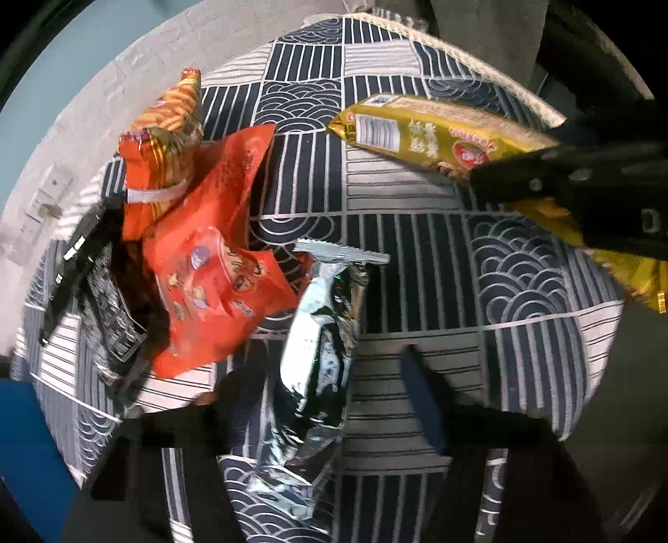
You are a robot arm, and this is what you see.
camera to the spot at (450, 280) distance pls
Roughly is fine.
About 13 centimeters.
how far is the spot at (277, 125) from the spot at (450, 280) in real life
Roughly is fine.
About 17 centimeters.
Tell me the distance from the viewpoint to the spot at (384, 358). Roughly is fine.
About 12 centimeters.
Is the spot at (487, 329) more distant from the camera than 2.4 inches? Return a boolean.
True
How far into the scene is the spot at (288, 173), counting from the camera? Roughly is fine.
About 16 centimeters.
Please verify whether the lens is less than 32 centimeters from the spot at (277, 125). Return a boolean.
True
